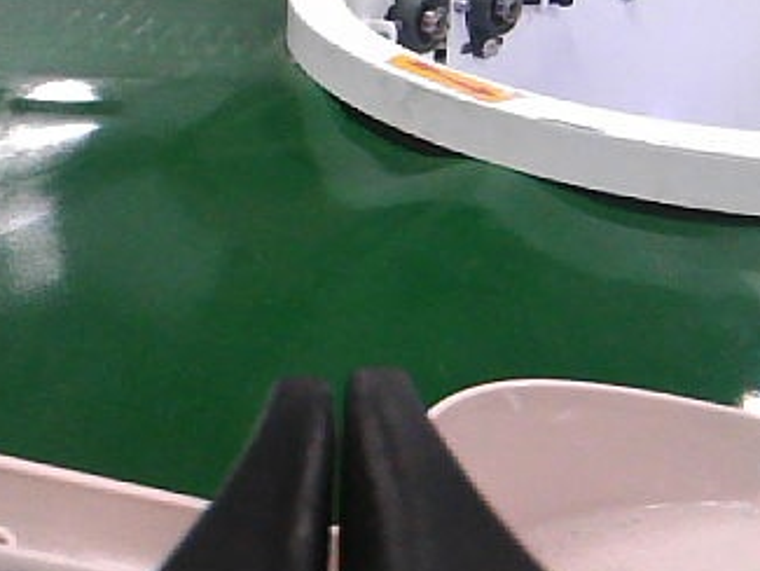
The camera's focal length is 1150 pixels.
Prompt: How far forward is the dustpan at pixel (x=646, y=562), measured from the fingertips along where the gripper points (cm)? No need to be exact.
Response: 18

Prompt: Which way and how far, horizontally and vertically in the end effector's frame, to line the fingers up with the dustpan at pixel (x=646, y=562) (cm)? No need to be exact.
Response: 10 to the right, 17 down

